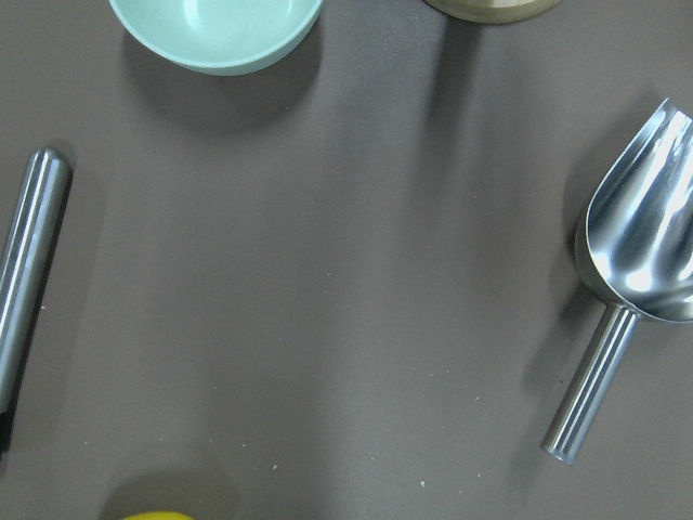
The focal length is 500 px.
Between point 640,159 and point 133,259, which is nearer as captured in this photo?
point 640,159

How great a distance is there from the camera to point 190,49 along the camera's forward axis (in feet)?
1.06

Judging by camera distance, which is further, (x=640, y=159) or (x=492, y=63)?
(x=492, y=63)

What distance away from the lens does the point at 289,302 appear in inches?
13.08

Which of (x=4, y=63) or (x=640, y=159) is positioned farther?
(x=4, y=63)

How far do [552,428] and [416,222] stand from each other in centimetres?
14.7

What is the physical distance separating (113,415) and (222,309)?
0.10 meters

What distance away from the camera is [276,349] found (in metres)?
0.33

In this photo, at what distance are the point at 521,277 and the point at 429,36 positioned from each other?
17.4 cm

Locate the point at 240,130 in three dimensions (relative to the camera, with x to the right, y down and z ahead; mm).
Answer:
(-72, -86, 337)

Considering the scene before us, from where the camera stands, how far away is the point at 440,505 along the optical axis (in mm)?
325

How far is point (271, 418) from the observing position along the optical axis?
32.9cm

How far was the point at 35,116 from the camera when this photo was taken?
34.0 centimetres

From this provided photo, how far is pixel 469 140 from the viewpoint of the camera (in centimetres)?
33.5

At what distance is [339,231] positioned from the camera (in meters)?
0.33

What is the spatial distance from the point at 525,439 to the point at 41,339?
0.33 m

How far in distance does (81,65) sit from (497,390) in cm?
35.5

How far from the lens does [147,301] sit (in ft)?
1.09

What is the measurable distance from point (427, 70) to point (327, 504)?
0.966 ft

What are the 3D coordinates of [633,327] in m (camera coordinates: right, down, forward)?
(0.162, 0.039, 0.283)

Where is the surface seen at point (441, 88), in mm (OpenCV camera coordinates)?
(63, -114, 336)
